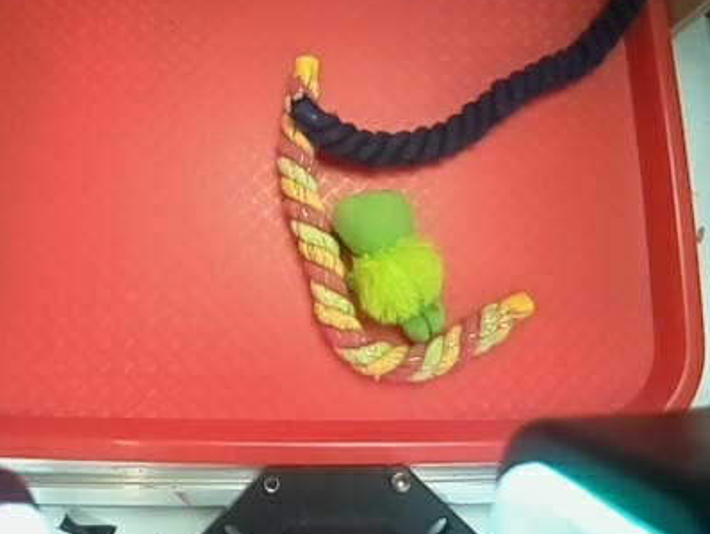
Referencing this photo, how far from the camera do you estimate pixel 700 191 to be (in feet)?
1.11

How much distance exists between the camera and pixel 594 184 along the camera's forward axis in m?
0.33

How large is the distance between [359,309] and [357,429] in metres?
0.06

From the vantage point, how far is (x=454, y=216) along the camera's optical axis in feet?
1.03

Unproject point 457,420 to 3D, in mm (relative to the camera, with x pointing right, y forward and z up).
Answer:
(51, 300, -76)

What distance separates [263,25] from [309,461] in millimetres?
226

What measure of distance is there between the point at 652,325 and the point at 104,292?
28.4 cm

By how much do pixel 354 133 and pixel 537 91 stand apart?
0.10m

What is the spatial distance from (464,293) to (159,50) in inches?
8.06

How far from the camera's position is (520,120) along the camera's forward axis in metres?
0.33

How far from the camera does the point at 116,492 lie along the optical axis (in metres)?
0.27

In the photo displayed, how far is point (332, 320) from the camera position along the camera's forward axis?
28.9 cm

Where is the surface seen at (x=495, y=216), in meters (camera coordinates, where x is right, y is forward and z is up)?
(0.073, 0.316, 0.026)

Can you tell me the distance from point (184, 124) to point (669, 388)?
28.2cm

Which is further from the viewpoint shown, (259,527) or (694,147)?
(694,147)

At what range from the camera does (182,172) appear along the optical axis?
29.6 centimetres

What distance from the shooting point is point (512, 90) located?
32.0 cm

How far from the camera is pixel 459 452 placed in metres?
0.28

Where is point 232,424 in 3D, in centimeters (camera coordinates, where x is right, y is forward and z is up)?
(-5.9, 28.2, -7.7)
